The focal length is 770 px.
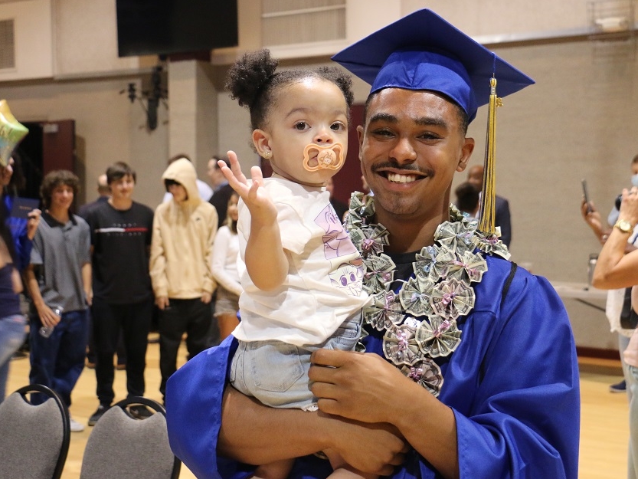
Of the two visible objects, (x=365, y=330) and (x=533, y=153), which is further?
(x=533, y=153)

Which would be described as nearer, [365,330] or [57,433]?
[365,330]

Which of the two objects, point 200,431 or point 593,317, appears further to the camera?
point 593,317

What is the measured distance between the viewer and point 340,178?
30.5 ft

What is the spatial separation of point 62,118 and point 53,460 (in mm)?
9370

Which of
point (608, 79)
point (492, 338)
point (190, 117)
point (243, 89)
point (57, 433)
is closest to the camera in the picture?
point (492, 338)

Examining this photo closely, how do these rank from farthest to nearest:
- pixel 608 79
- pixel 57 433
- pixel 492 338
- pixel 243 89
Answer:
1. pixel 608 79
2. pixel 57 433
3. pixel 243 89
4. pixel 492 338

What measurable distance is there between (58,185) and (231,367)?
424 centimetres

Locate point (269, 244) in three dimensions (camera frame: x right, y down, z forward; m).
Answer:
(-0.09, 0.01, 1.45)

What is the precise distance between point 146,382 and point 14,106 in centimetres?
659

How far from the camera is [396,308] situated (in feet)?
5.21

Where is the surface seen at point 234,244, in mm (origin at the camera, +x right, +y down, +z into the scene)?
(-639, 41, 5903)

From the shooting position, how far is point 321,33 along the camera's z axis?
939cm

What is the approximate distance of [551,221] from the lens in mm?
8113

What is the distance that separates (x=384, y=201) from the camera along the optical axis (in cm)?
163

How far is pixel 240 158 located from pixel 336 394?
8502mm

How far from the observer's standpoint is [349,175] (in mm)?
9220

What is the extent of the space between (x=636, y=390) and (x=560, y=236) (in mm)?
5250

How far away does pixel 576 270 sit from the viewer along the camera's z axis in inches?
313

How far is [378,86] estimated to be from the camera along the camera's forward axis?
1.68 m

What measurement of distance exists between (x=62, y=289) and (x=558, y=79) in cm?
538

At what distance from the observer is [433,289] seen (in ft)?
5.12

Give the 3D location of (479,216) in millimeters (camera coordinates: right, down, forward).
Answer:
(363, -52, 1738)
